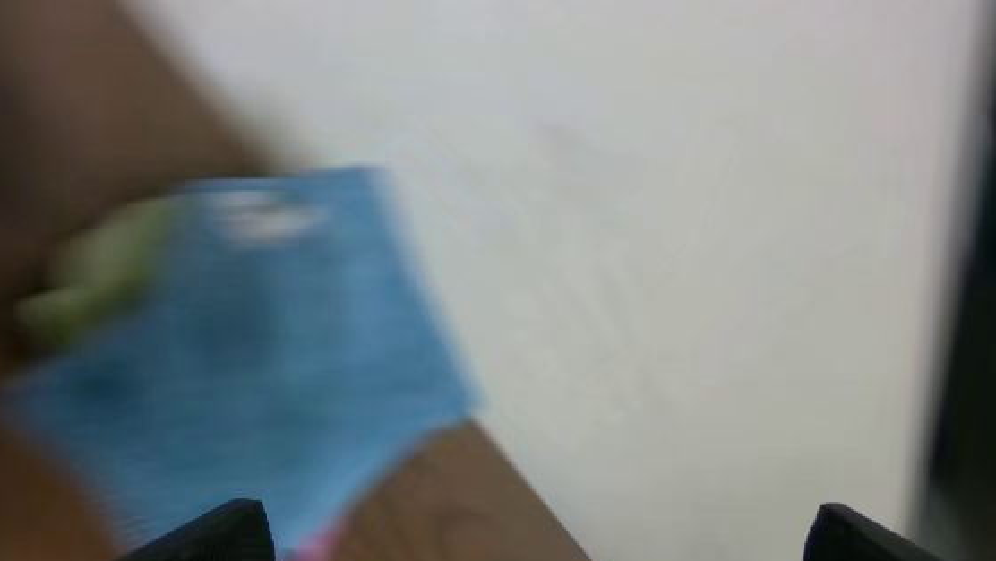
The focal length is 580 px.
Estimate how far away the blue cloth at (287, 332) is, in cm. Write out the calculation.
Actual size ≈ 13.9 cm
Edges: (90, 491), (396, 246)
Size in the image = √((396 − 90)² + (491 − 246)²) = 392 px
Depth = focal length × actual size / size in the image = 580 × 13.9 / 392 = 20.6 cm
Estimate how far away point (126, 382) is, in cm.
16.5
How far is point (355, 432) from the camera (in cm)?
21.9
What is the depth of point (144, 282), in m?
0.202
